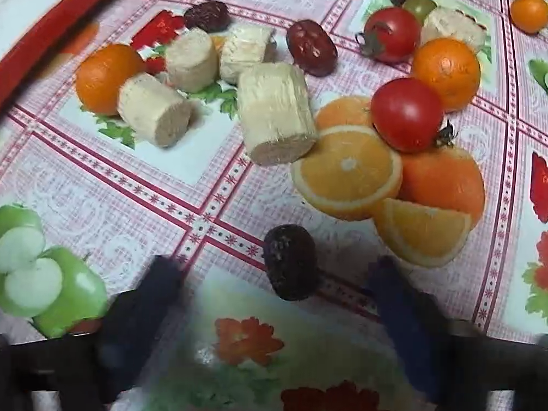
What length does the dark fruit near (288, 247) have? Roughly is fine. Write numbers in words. three centimetres
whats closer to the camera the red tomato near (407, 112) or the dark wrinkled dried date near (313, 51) the red tomato
